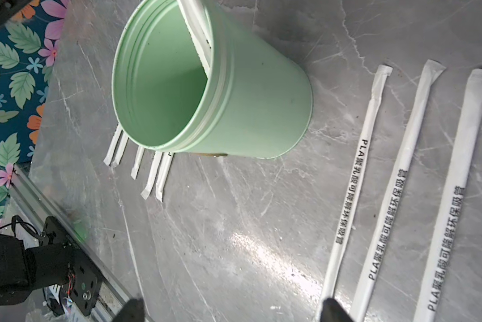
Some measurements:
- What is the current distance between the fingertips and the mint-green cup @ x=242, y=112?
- 136 mm
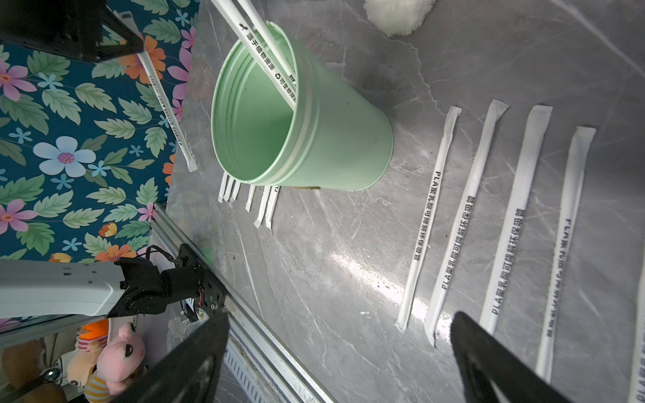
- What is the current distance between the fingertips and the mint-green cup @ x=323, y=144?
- 111 mm
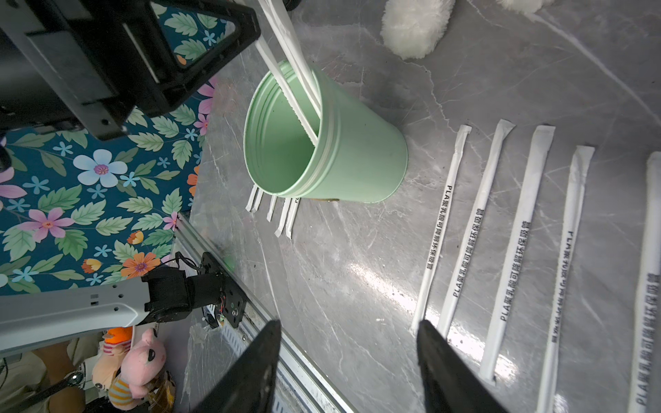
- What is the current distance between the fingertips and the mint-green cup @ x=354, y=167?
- 137 mm
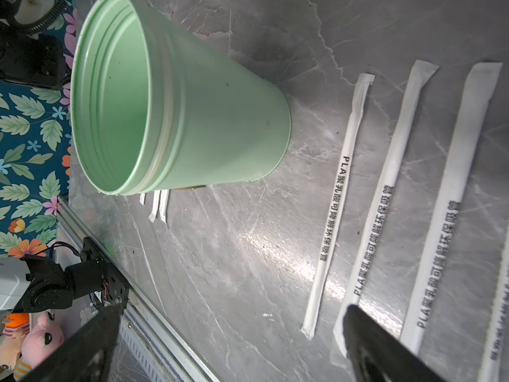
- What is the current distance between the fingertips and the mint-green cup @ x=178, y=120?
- 90 mm
